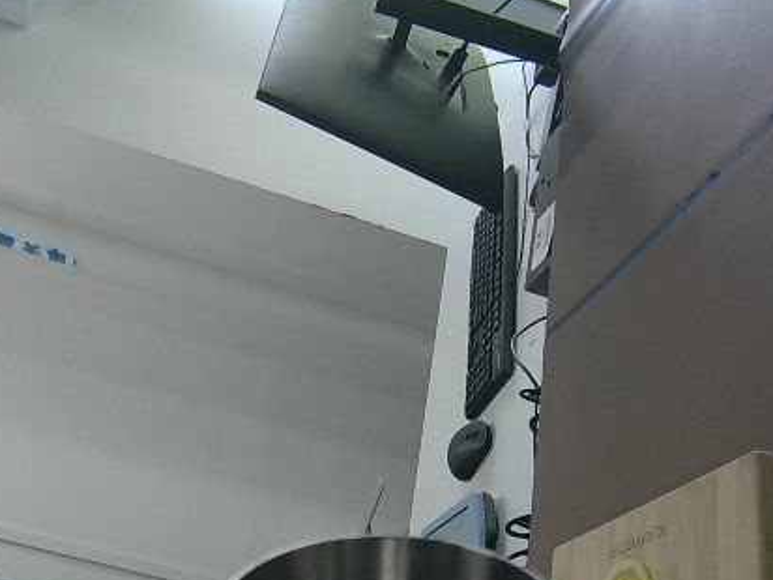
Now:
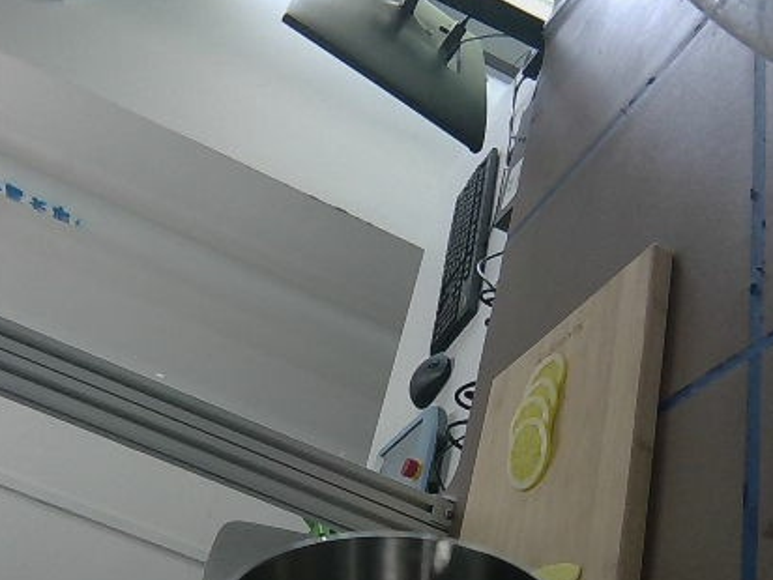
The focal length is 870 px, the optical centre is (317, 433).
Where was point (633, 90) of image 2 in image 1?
[691, 181]
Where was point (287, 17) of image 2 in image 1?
[261, 93]
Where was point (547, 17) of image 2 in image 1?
[561, 36]
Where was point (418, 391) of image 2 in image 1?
[457, 463]
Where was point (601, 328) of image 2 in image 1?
[695, 551]
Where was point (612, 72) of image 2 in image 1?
[658, 143]
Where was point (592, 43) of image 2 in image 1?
[626, 92]
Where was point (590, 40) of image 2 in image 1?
[623, 85]
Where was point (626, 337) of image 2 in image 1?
out of view
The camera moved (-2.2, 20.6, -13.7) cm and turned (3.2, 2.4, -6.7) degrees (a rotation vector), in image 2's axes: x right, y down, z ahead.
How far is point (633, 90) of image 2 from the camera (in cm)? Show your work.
In image 1: (691, 181)
Lens distortion: small
Corrected for the turn = (691, 181) rotated by (-3.2, -2.4, 6.7) degrees = (667, 278)
Disparity in y = 278 − 90 = 188 px
Pixels from centre = 278 − 433 = -155 px
Depth = (focal length × move down − pixels from centre × move ahead) / disparity = (870 × 20.6 − (-155) × (-13.7)) / 188 = (17922 − 2123.5) / 188 = 15798.5 / 188 = 84.0 cm
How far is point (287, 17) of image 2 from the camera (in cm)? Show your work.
In image 1: (261, 93)
Lens distortion: small
Corrected for the turn = (261, 93) rotated by (-3.2, -2.4, 6.7) degrees = (262, 141)
Disparity in y = 141 − 17 = 124 px
Pixels from centre = 141 − 433 = -292 px
Depth = (focal length × move down − pixels from centre × move ahead) / disparity = (870 × 20.6 − (-292) × (-13.7)) / 124 = (17922 − 4000.4) / 124 = 13921.6 / 124 = 112.3 cm
